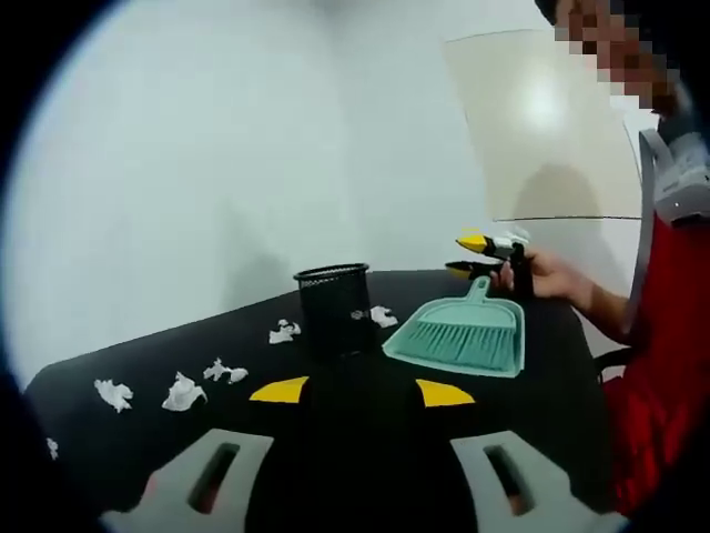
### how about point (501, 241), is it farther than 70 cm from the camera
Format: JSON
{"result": false}

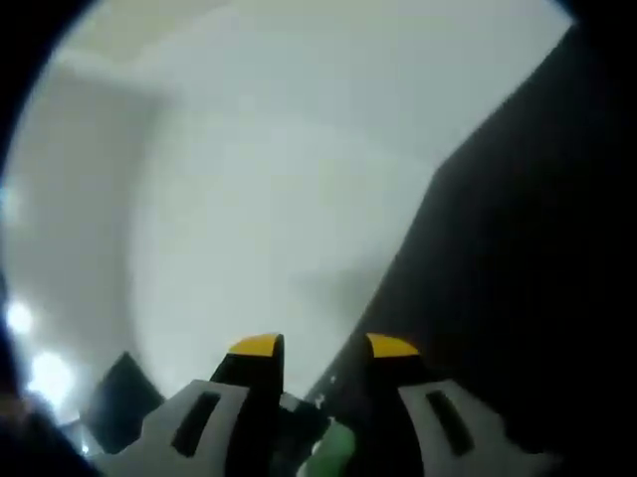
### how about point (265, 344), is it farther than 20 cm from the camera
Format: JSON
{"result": false}

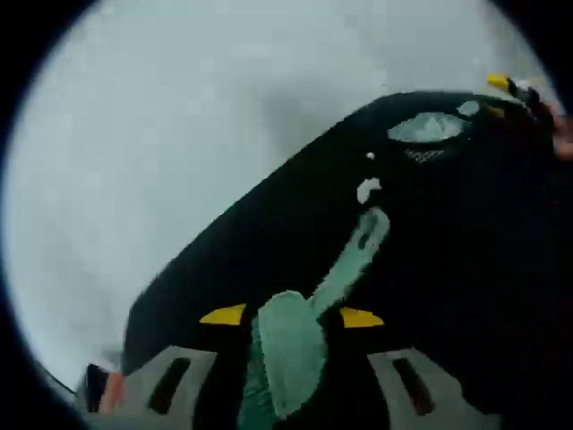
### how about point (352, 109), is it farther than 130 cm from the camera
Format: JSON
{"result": false}

